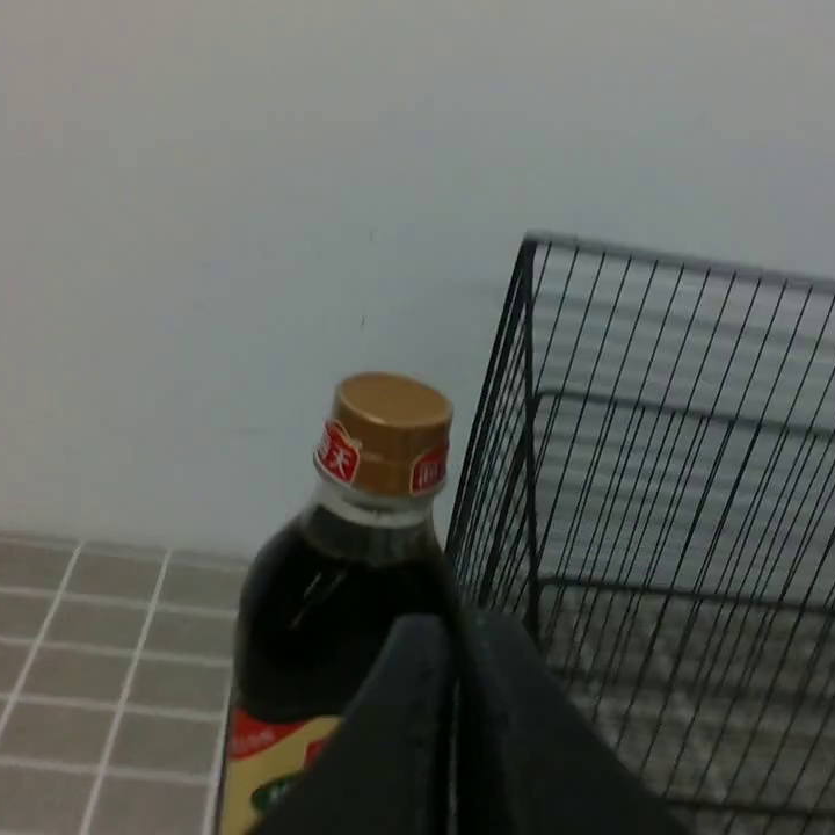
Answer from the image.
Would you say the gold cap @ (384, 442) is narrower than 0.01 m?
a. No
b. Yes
a. No
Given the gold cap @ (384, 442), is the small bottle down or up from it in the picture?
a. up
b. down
b. down
